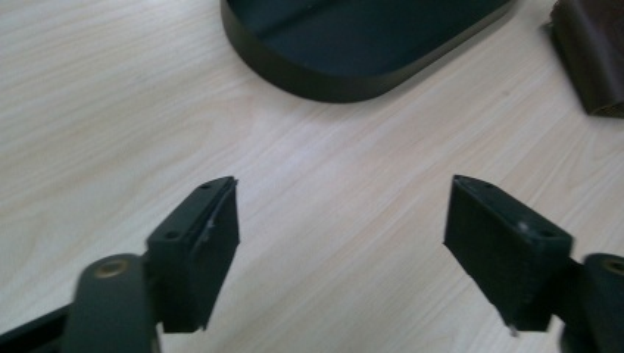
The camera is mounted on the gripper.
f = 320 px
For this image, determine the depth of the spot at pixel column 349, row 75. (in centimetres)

~18.7 cm.

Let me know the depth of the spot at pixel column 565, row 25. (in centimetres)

~25.9 cm.

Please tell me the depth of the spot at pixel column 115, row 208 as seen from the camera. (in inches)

~6.5 in.

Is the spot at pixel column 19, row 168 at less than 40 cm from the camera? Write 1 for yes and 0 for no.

1

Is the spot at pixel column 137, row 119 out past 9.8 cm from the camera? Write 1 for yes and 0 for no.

1

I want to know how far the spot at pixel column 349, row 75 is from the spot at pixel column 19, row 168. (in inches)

~7.1 in.

